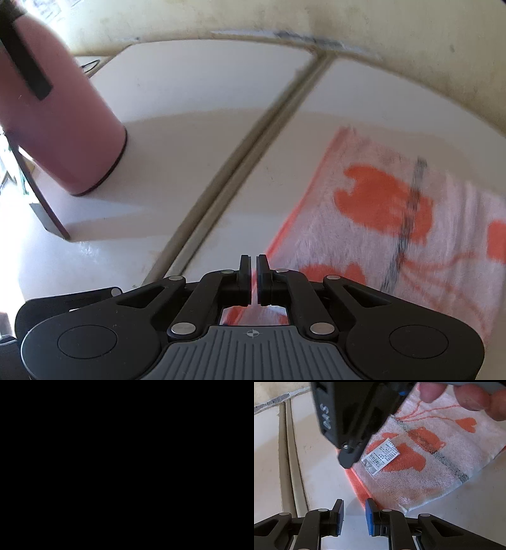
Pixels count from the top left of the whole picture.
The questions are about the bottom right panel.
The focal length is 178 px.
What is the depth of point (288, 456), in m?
0.271
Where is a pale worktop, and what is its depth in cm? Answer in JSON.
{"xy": [482, 512], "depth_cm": 15.1}
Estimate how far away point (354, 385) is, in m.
0.077
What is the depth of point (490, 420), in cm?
24.6
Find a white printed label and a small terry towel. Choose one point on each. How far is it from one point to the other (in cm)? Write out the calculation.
White printed label: pixel (380, 456), depth ≈ 22.6 cm
Small terry towel: pixel (428, 466), depth ≈ 20.1 cm
Gap across the image ≈ 5.7 cm
Depth gap = 22.6 − 20.1 = 2.5 cm
Distance = √(gap across the image² + depth gap²) = √(5.7² + 2.5²) = 6.2 cm
